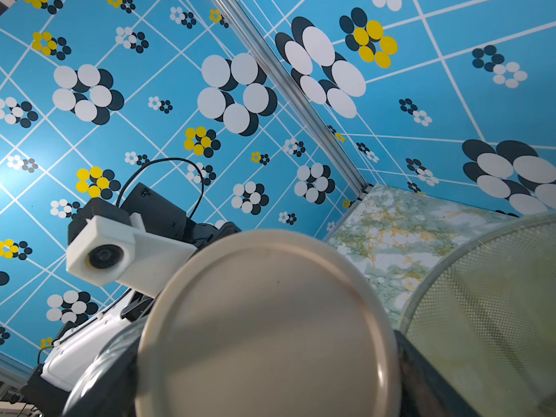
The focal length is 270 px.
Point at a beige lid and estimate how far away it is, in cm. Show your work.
Pixel: (267, 360)
Edge pixels: (142, 336), (393, 336)
Apparent size = 393 - 142 = 251 px
Physical size ≈ 7.3 cm
Depth = focal length × physical size / apparent size = 270 × 7.3 / 251 = 7.9 cm
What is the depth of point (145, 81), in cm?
72.0
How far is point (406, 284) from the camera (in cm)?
58.3
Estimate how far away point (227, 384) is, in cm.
7.9
